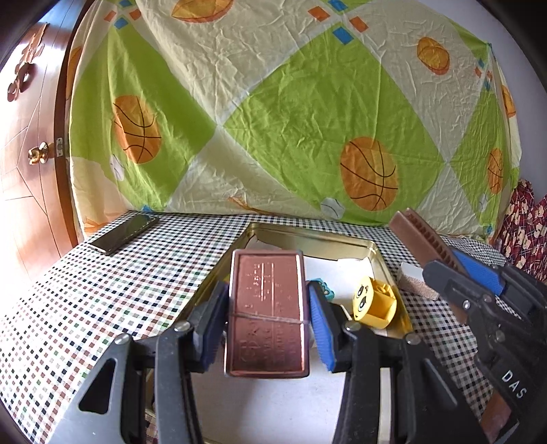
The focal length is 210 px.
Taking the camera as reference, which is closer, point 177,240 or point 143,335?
point 143,335

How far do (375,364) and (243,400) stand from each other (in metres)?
0.120

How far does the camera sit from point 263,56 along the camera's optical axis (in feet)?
0.943

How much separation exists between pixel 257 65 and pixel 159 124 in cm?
22.8

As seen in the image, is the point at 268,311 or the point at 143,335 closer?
the point at 268,311

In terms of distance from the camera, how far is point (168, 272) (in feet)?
0.874

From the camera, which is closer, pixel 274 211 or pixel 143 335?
pixel 143 335

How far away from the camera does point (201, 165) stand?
40.2 cm

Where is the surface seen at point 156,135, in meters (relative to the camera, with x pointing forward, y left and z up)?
(0.357, 0.230, 0.205)

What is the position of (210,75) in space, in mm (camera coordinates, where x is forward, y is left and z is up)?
(304, 108, 301)

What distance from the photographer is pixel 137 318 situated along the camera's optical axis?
0.184 meters

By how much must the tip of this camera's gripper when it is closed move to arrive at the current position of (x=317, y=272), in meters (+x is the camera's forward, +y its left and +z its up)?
(0.157, -0.071, -0.020)

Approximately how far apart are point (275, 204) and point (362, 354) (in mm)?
411

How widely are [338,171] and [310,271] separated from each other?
21.9cm

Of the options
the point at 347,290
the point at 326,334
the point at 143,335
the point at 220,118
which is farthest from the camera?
the point at 220,118

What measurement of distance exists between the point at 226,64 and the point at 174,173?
0.819 feet

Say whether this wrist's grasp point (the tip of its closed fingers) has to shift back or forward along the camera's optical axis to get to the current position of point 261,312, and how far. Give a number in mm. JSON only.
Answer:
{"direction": "back", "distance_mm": 30}

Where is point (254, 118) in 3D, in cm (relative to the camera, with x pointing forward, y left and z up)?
(34.9, 2.4, 21.6)

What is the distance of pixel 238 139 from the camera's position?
0.378 m

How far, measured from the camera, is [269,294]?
0.351 feet

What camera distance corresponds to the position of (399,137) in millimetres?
348

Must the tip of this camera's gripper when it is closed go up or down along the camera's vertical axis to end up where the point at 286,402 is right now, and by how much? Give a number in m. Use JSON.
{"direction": "down", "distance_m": 0.094}

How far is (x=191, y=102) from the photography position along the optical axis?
0.339 m

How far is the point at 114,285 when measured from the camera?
22.1 centimetres

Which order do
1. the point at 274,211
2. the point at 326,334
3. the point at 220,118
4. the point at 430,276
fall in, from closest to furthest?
the point at 326,334 → the point at 430,276 → the point at 220,118 → the point at 274,211

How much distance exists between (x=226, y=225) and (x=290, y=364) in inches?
14.11

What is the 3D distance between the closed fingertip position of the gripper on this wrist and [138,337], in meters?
0.150
